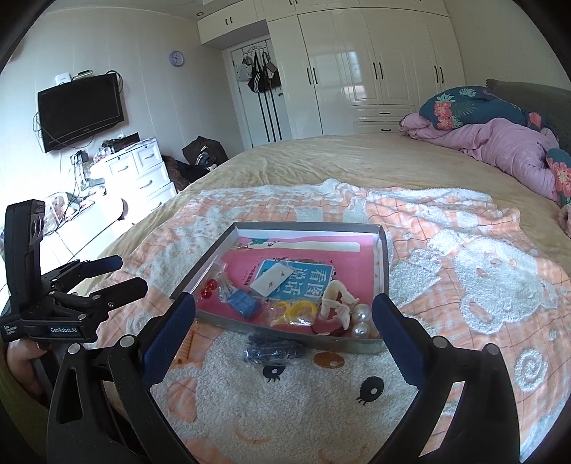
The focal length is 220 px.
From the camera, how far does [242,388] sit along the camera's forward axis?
0.199m

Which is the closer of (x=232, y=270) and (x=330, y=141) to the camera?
(x=232, y=270)

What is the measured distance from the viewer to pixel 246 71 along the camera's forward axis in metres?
2.646

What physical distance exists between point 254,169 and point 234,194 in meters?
0.335

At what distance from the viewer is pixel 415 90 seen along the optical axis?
180.0cm

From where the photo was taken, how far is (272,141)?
3.323 metres

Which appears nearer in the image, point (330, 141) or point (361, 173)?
point (361, 173)

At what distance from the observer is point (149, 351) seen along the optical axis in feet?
0.201

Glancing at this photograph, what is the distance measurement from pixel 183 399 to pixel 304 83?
9.382 feet

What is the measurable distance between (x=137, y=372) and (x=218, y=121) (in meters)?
3.295

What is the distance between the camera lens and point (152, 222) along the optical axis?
0.688 meters

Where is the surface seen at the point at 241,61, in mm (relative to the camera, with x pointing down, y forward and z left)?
(-2716, 2598, 664)

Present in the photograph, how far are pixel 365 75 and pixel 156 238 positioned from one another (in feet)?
8.718

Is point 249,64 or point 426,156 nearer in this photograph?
point 426,156

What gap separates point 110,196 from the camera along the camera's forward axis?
1.107m

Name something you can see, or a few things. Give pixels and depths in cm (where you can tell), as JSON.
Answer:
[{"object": "blanket", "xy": [464, 285], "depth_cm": 24.1}, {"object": "book", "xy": [303, 281], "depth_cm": 33.2}, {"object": "dark bracelet", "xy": [272, 351]}]

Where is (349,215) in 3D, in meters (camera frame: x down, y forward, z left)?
(-0.044, 0.480, -0.149)

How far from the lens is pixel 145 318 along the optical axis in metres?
0.303
